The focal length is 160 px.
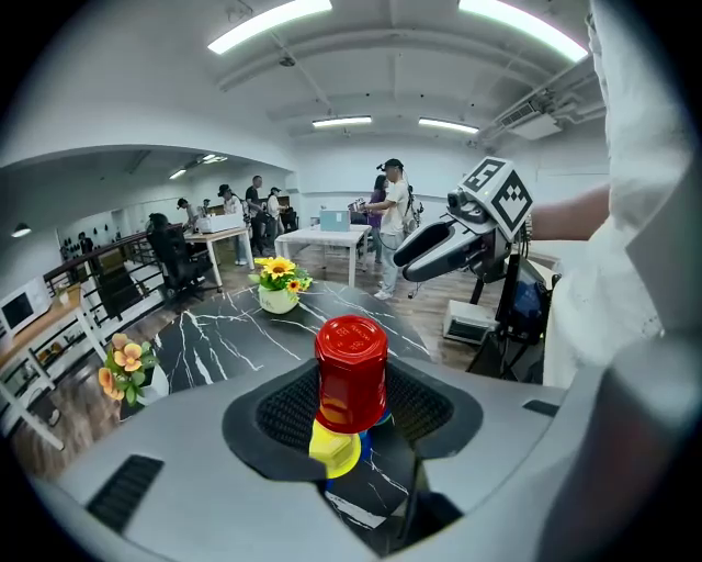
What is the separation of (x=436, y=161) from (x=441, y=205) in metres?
1.236

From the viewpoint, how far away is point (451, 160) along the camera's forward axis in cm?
357.5

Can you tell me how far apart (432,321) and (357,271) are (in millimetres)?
1603

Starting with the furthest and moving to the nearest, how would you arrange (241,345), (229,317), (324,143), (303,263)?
(324,143)
(303,263)
(229,317)
(241,345)

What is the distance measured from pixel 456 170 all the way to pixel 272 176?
5.393 m

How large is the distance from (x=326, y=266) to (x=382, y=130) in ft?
12.840

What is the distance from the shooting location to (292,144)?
3868mm

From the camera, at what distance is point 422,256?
0.197 meters

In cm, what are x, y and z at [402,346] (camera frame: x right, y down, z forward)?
(13.1, 17.4, 39.7)

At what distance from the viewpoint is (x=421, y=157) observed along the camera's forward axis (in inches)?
145.62

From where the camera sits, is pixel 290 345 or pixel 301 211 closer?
pixel 290 345

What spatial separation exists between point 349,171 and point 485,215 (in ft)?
16.267

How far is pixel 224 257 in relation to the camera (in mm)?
3413

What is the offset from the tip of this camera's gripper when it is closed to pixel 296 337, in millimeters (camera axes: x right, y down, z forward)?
(-151, 103, 303)

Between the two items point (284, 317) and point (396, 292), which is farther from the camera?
point (396, 292)

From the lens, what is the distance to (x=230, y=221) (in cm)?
240.3

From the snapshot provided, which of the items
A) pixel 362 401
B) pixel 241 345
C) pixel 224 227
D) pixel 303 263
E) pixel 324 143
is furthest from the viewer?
pixel 324 143

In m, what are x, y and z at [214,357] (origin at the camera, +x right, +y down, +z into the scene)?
(-0.334, 0.193, 0.315)

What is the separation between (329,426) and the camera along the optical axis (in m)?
0.103

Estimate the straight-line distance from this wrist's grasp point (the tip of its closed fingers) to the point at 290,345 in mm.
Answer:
340

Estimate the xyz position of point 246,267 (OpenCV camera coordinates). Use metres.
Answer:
(-2.031, -0.216, 2.911)

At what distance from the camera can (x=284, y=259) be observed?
1.646 feet

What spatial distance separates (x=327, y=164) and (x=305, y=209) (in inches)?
58.76

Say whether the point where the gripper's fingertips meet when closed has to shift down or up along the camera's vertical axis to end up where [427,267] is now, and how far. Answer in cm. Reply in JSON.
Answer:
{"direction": "up", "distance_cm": 6.7}

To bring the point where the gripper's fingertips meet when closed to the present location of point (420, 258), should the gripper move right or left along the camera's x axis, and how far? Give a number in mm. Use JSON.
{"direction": "right", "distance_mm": 79}

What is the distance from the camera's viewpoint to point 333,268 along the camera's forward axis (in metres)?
3.061
